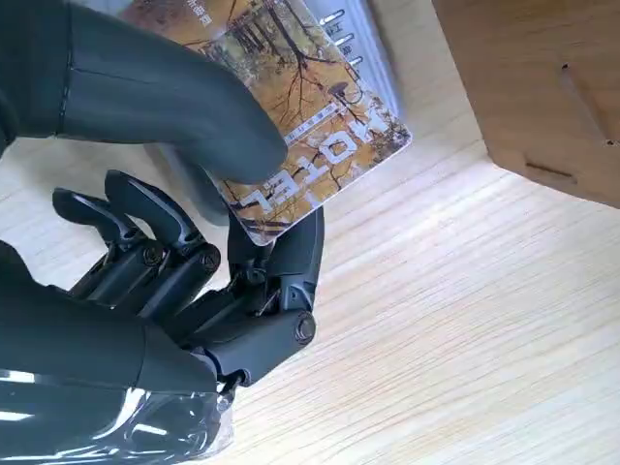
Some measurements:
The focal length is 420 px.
**Question:** What depth would a depth sensor at the camera report for the card at 320,108? Give it in centimetres.
**Answer:** Around 12.3 cm

**Question:** What's the camera's distance to the surface at 12,223? Give it in centimetres.
**Answer:** Around 16.6 cm

**Question:** Is the surface at 339,71 set back farther from the camera than the surface at 618,395? (yes/no)
**Answer:** No

